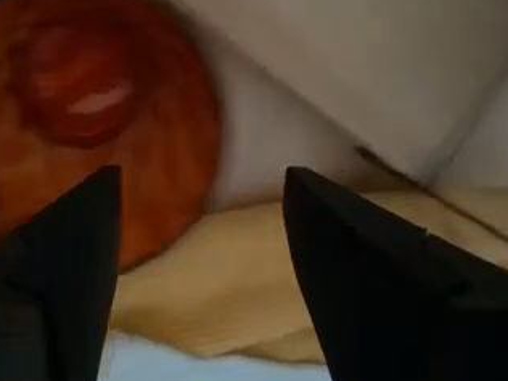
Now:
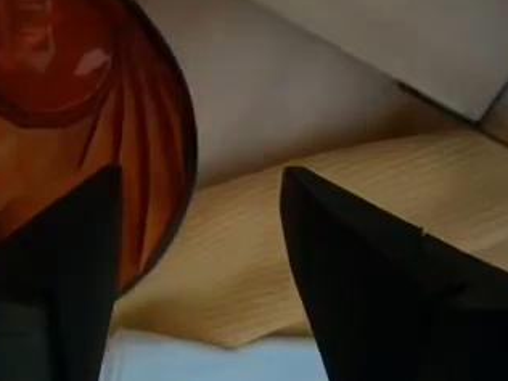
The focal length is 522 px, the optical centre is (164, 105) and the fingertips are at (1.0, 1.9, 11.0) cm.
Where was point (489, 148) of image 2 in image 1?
[430, 205]
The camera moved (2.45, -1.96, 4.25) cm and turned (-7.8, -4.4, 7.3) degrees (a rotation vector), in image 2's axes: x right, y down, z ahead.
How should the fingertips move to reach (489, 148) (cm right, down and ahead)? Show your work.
Same point in image 1: (430, 205)
Lens distortion: small
With the camera's turn undone = (430, 205) rotated by (7.8, 4.4, -7.3) degrees = (485, 98)
Disparity in y = 98 − 148 = -50 px
Pixels from centre = 98 − 105 = -7 px
Depth = (focal length × move down − pixels from centre × move ahead) ÷ disparity = (522 × (-1.96) − (-7) × 4.25) ÷ (-50) = (-1023.12 − (-29.75)) ÷ (-50) = -993.37 ÷ (-50) = 19.9 cm
Right of the camera ≈ 12.6 cm
Down from the camera ≈ 1.6 cm
From the fingertips = (right, down, depth) − fingertips = (12.6, 1.6, 19.9) − (1.0, 1.9, 11.0) = (11.6, -0.3, 8.9) cm
If I closed now, would that point be between the fingertips? no
